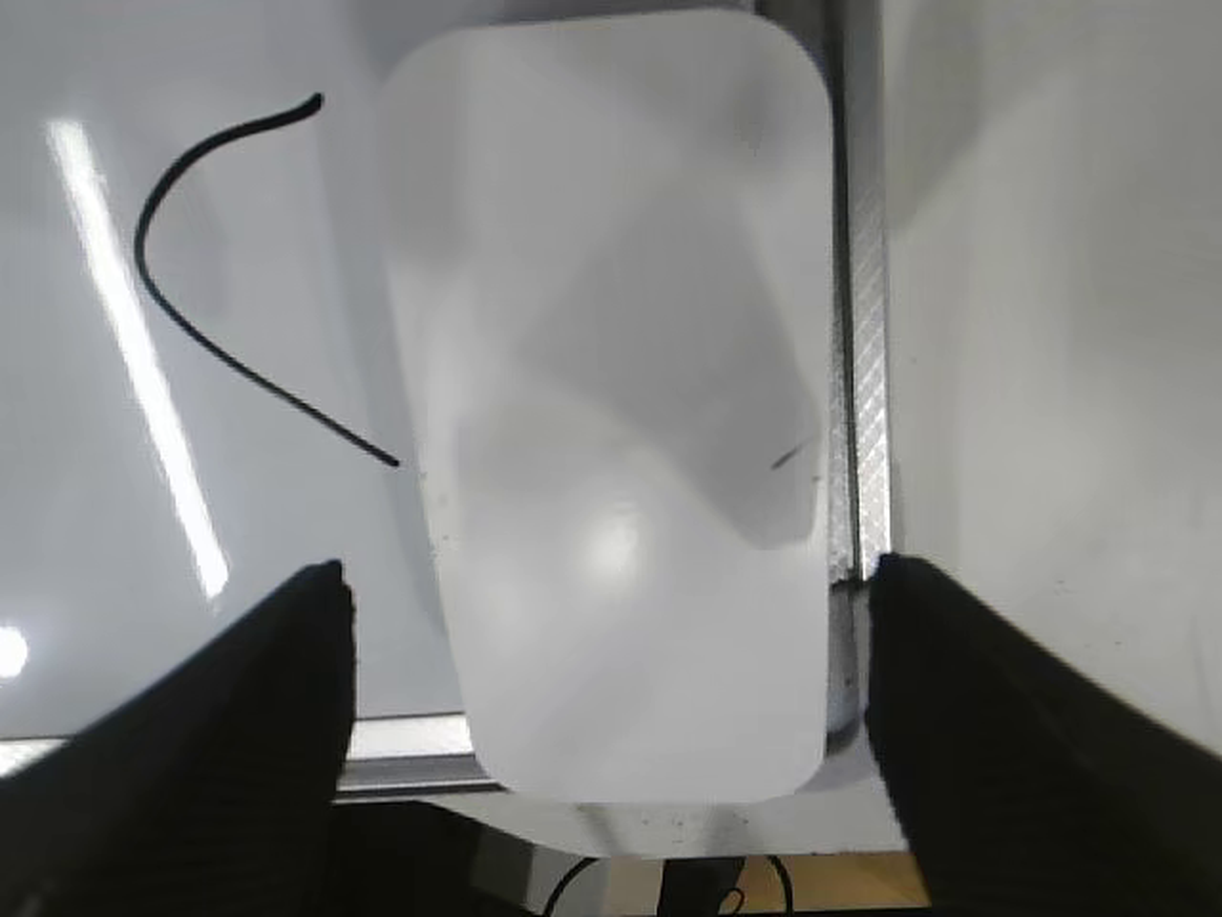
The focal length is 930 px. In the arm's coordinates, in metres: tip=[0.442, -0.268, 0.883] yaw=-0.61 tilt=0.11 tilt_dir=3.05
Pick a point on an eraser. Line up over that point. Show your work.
Eraser: pixel (611, 383)
Going straight down, the gripper lands at: (615, 534)
Gap right in the image ≈ -0.001 m
Gap up in the image ≈ 0.024 m
Image right, in the arm's axes = (cos(yaw), sin(yaw)) = (cos(-0.61), sin(-0.61)) = (0.820, -0.573)
Image up, in the arm's axes = (-sin(yaw), cos(yaw)) = (0.573, 0.820)
Move = gap right · image right + gap up · image up = -0.001 · (0.820, -0.573) + 0.024 · (0.573, 0.820) = (0.013, 0.020) m
New position = tip + move = (0.442, -0.268) + (0.013, 0.020) = (0.455, -0.248) m
Length of the move = √(0.013² + 0.020²) = 0.024 m
Lined up to begin with (within 0.02 m)? 0.024 ≥ 0.02, so no
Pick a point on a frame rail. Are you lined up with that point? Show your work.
Frame rail: pixel (863, 383)
Going straight down, the gripper lands at: (615, 534)
Gap right in the image ≈ 0.040 m
Gap up in the image ≈ 0.011 m
Image right, in the arm's axes = (cos(yaw), sin(yaw)) = (cos(-0.61), sin(-0.61)) = (0.820, -0.573)
Image up, in the arm's axes = (-sin(yaw), cos(yaw)) = (0.573, 0.820)
Move = gap right · image right + gap up · image up = 0.040 · (0.820, -0.573) + 0.011 · (0.573, 0.820) = (0.039, -0.014) m
New position = tip + move = (0.442, -0.268) + (0.039, -0.014) = (0.481, -0.282) m
Length of the move = √(0.039² + (-0.014)²) = 0.041 m
Lined up (within 0.02 m)? 0.041 ≥ 0.02, so no
